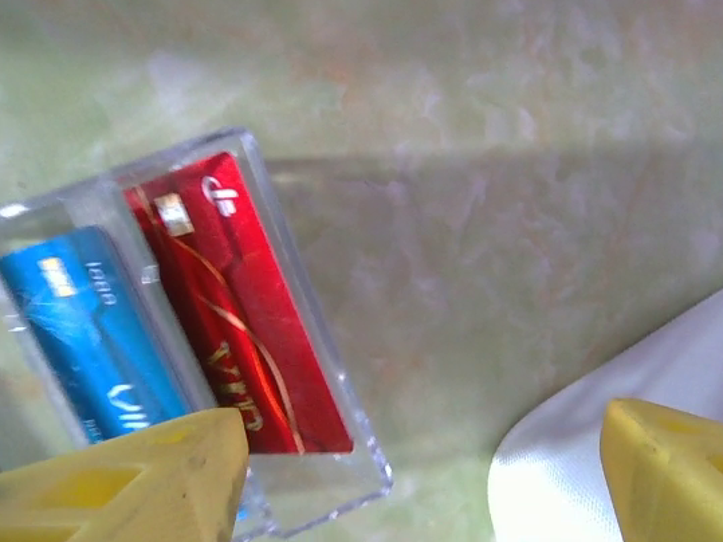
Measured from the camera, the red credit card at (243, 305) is 0.14 m away.
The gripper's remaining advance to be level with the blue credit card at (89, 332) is 0.05 m.
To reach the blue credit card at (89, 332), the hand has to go left.
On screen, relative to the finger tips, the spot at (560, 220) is higher.
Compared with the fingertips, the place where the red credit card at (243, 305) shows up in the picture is higher.
